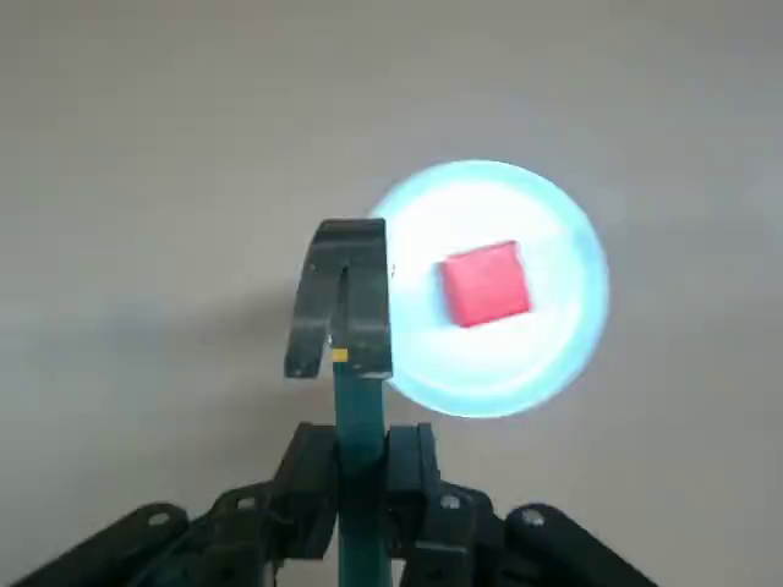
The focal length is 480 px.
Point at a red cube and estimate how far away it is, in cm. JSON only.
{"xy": [487, 283], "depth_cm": 30.9}
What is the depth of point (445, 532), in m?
0.092
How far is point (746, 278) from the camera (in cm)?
37.3
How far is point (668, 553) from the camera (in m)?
0.369
